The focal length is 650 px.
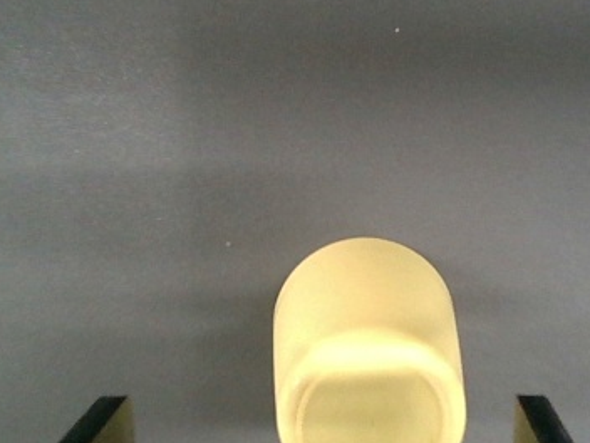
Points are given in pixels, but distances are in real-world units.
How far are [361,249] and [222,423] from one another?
0.100 m

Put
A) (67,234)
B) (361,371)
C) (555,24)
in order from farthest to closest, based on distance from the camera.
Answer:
(67,234) > (555,24) > (361,371)

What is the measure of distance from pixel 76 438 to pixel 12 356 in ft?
0.560

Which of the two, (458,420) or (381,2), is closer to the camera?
(458,420)

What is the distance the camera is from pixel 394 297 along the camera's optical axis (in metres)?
0.216

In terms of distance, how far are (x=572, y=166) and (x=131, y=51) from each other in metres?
0.184

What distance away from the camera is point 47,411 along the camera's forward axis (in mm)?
292

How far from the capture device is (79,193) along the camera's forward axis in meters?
0.273

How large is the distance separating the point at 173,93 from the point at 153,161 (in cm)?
2.9

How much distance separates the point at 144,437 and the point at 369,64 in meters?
0.185

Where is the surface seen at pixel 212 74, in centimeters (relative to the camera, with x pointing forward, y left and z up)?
(26.0, 3.3, 5.9)

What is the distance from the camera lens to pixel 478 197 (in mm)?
262

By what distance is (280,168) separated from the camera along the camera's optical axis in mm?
265

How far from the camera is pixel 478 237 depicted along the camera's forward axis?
26.5 cm

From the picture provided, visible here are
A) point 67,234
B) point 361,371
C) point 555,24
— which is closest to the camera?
point 361,371

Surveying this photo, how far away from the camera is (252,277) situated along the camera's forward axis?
0.275 m

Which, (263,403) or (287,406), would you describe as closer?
(287,406)

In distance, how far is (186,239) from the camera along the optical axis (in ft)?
0.897

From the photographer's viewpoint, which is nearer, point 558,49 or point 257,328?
point 558,49

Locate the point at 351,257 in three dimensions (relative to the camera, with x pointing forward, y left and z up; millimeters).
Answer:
(251, -22, -14)

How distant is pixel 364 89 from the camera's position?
0.257 meters

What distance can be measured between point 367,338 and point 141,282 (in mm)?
121

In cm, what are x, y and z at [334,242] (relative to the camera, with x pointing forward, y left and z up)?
(26.9, -1.7, -0.8)
